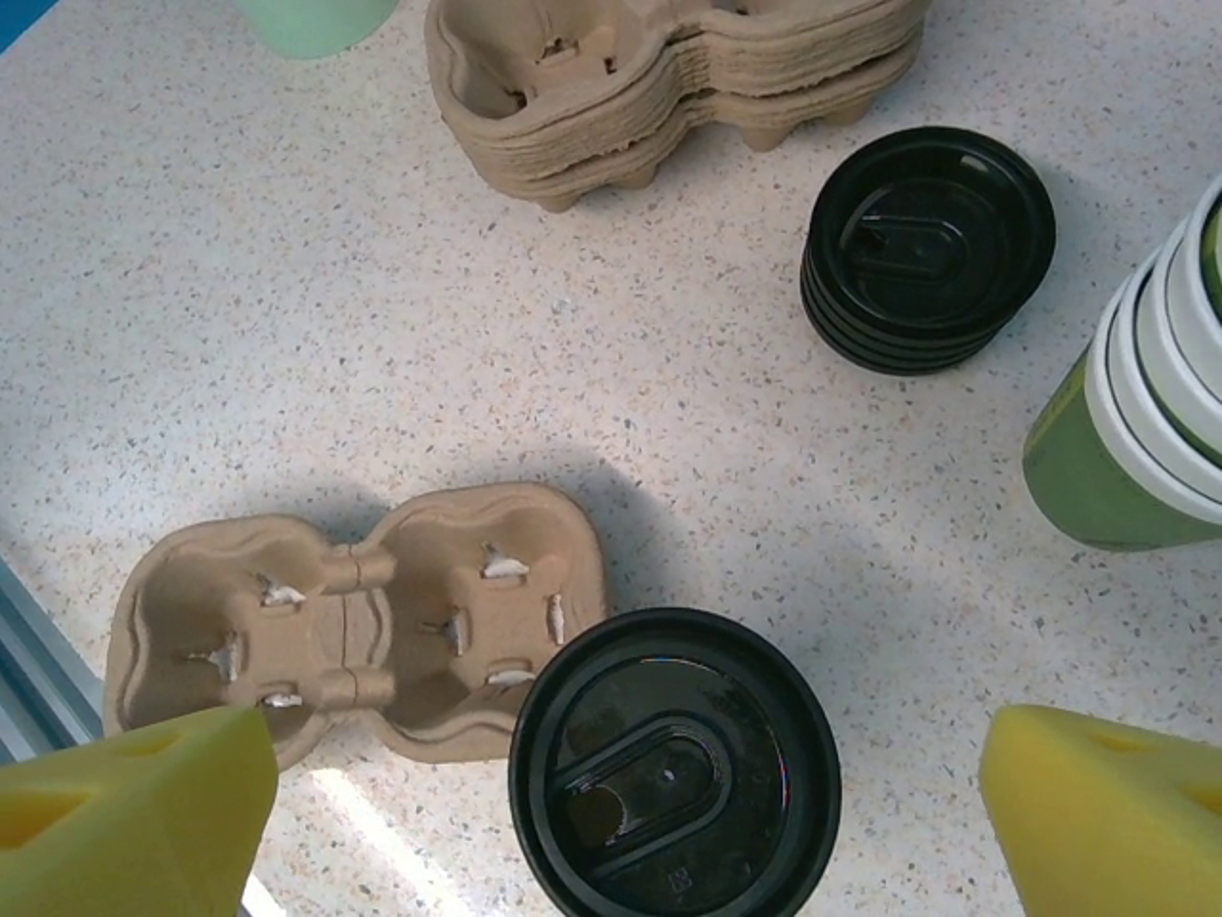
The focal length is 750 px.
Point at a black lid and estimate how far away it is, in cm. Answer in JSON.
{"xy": [676, 768], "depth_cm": 19.1}
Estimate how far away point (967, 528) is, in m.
0.309
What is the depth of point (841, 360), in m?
0.340
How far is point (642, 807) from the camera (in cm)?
18.9
